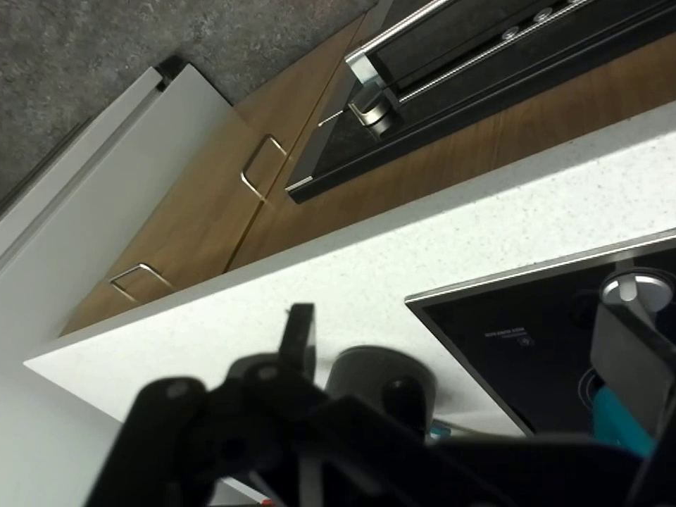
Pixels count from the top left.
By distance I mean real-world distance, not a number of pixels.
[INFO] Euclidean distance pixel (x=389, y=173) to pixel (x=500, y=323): 0.170 m
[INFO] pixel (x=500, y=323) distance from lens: 0.418 m
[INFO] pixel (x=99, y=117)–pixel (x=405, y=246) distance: 0.977 m
